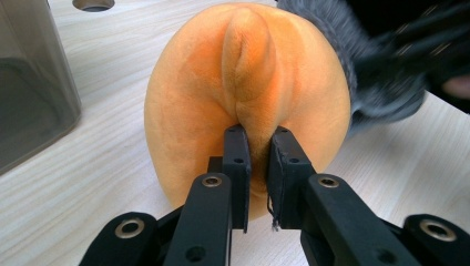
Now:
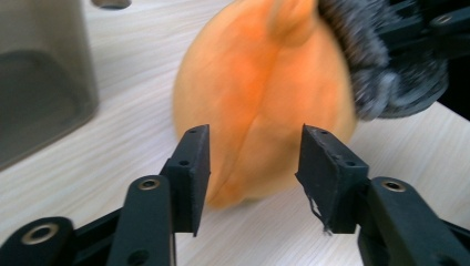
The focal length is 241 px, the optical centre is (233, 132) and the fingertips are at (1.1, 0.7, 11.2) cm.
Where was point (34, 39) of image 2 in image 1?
[12, 47]
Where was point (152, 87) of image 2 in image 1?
[136, 91]
